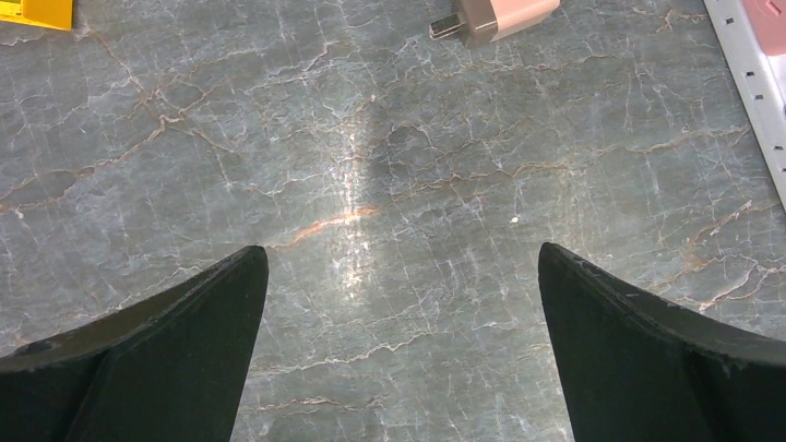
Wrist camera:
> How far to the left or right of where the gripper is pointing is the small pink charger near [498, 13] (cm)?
4.5 cm to the right.
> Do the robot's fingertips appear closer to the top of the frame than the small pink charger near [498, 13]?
No.
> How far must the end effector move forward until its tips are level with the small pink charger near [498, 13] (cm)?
12.3 cm.
